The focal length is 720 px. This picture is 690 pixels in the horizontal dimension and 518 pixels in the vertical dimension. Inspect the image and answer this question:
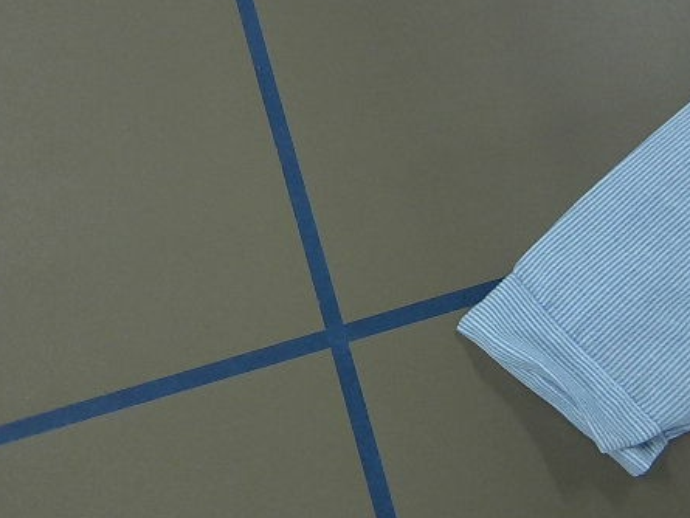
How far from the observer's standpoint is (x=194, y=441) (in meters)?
0.383

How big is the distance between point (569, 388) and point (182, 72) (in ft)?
0.915

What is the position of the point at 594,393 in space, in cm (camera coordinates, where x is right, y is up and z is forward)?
(12.6, -6.8, 36.2)

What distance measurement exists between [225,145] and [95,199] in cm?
7.9

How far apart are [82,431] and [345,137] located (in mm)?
211

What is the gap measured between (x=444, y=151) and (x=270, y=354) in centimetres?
14.7

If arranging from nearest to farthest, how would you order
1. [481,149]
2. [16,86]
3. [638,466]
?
1. [638,466]
2. [481,149]
3. [16,86]

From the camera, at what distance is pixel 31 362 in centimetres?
39.8

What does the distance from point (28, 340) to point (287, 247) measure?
0.486 feet

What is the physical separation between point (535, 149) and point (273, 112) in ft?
0.495

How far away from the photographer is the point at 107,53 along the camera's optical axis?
43.1 cm

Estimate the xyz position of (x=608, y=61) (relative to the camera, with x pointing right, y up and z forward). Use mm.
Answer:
(152, 114, 405)

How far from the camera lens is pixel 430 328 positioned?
1.261 ft

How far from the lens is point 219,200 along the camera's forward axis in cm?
40.7

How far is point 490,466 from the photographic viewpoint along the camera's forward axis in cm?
36.8

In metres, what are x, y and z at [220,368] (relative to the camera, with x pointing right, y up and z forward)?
(-0.066, -0.058, 0.389)

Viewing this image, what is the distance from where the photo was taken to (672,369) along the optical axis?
1.194 feet

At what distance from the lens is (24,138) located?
42.4cm

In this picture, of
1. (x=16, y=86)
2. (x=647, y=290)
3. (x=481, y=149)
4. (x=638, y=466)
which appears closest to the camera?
(x=638, y=466)

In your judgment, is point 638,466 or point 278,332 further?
point 278,332

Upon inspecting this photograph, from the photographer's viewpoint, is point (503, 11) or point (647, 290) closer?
point (647, 290)

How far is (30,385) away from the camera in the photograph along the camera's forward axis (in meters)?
0.396

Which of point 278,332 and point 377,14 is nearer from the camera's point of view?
point 278,332
